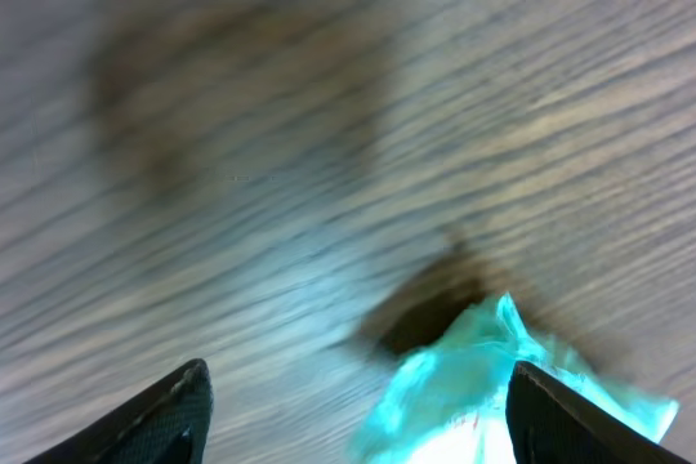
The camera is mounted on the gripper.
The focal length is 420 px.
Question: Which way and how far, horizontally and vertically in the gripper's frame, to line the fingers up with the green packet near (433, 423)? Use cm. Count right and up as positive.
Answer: 2.6, -4.8

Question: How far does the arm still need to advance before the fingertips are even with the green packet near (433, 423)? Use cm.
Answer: 3.0

